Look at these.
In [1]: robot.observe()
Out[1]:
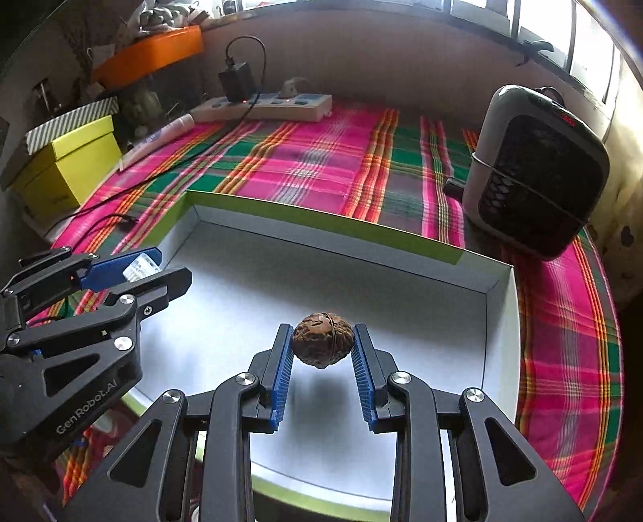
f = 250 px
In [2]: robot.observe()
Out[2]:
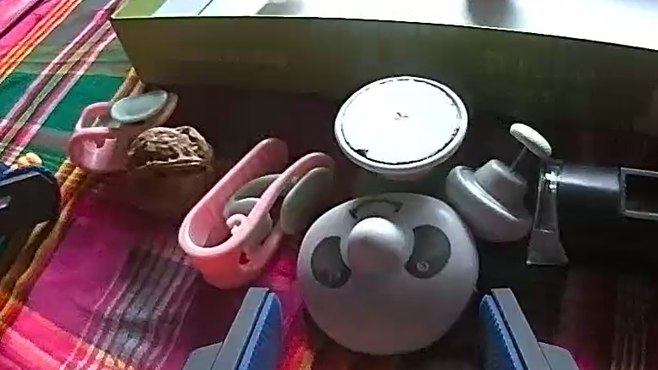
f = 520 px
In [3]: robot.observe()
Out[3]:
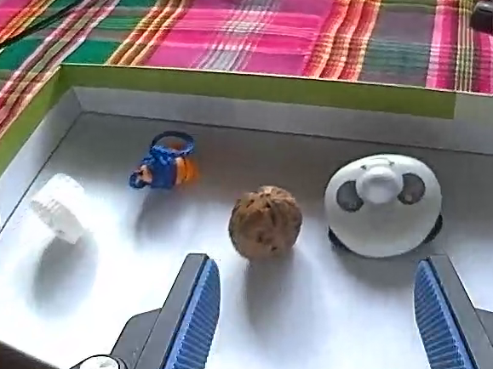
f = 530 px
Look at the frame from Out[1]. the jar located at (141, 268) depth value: 11.3 centimetres
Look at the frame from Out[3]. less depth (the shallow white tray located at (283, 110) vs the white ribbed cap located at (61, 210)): The white ribbed cap
